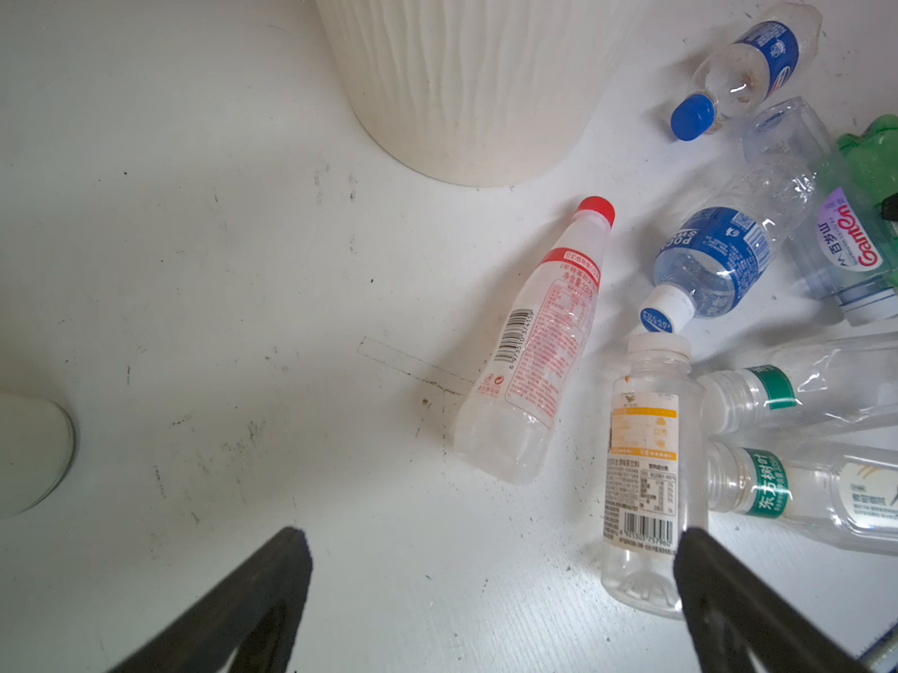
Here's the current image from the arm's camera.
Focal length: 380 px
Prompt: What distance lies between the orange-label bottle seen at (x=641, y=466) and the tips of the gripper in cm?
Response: 14.9

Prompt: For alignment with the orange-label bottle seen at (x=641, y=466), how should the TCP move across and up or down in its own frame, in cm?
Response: right: 8.7, then down: 7.1

